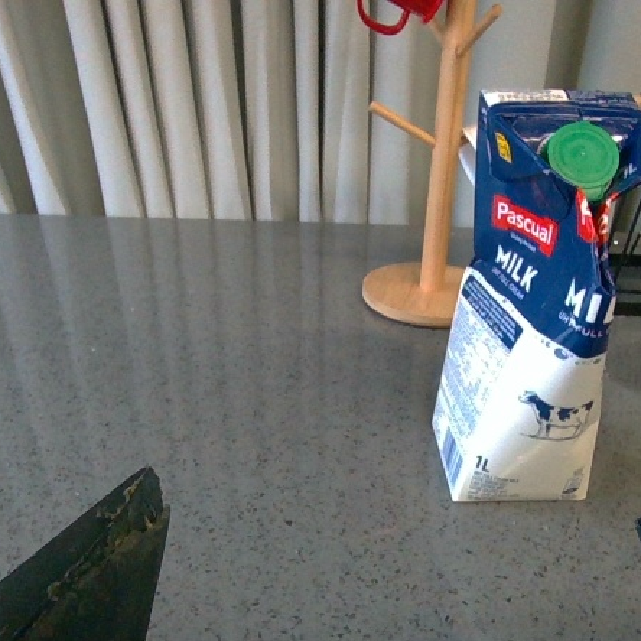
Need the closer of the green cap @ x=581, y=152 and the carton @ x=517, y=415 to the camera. The green cap
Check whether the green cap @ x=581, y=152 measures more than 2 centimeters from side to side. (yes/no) Yes
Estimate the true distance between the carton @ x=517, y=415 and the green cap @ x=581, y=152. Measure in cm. Around 12 centimeters
